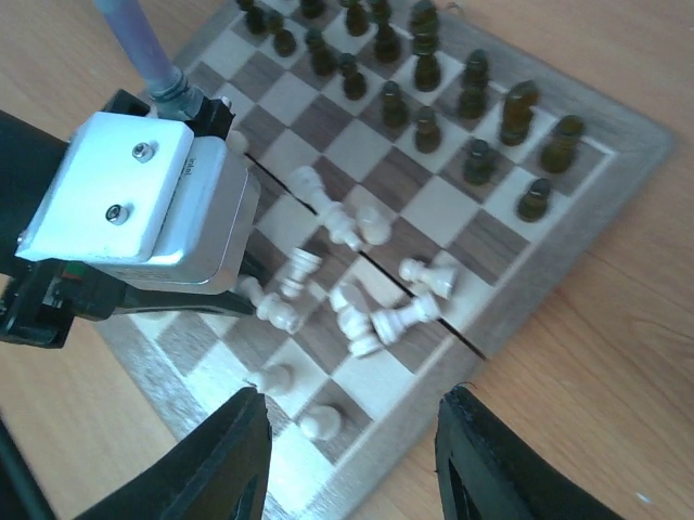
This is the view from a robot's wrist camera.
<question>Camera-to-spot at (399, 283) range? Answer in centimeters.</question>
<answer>~22.2 centimeters</answer>
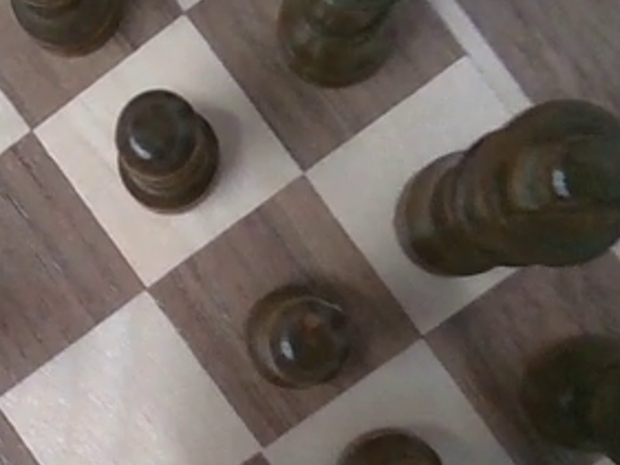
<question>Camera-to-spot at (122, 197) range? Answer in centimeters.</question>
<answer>~13.3 centimeters</answer>
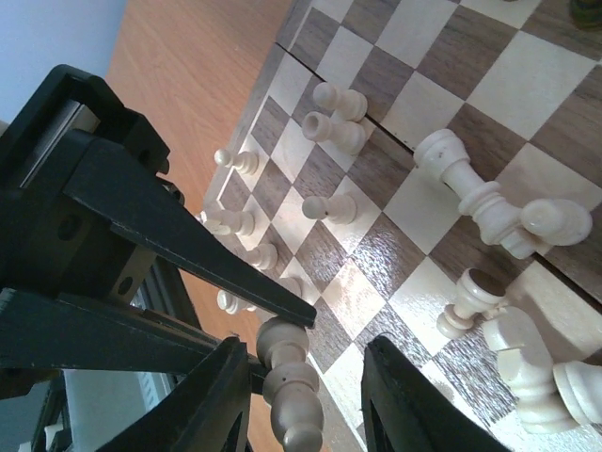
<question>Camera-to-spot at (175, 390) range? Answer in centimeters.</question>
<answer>~6.3 centimeters</answer>
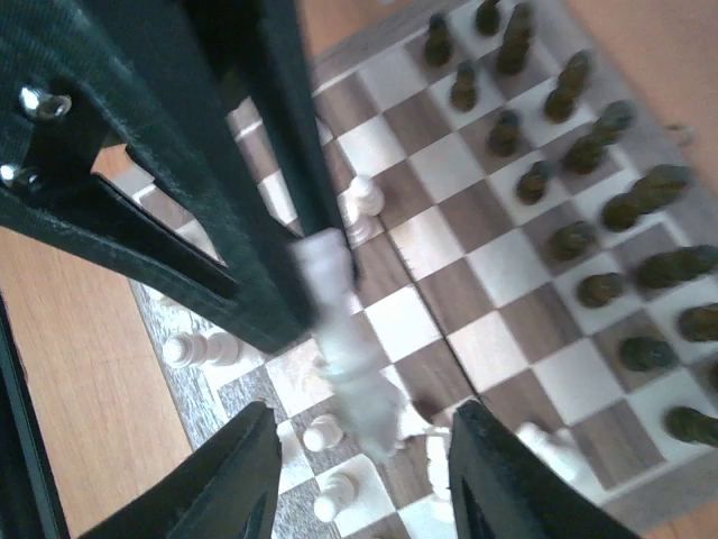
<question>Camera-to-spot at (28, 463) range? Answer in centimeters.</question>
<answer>~26.9 centimeters</answer>
